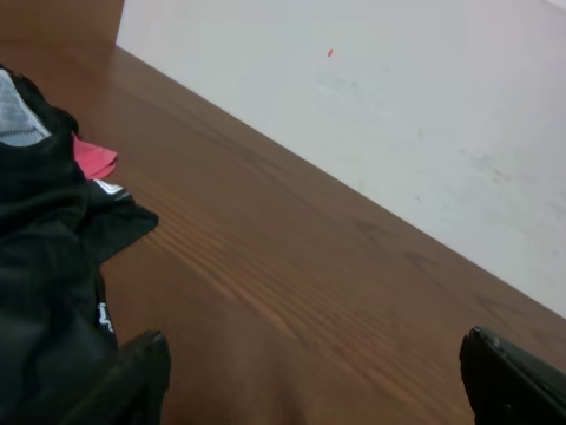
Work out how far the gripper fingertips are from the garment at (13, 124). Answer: roughly 37.6 centimetres
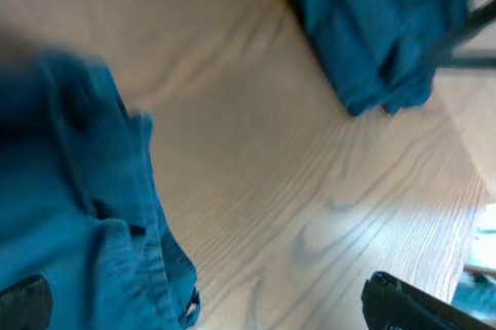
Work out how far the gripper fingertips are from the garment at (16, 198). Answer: roughly 14.4 centimetres
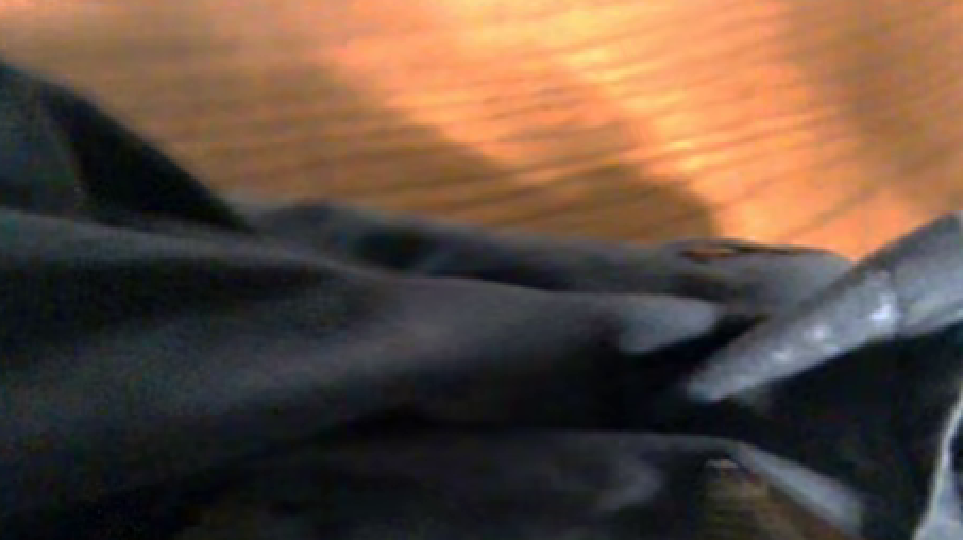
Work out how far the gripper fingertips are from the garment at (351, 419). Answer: roughly 3.6 centimetres
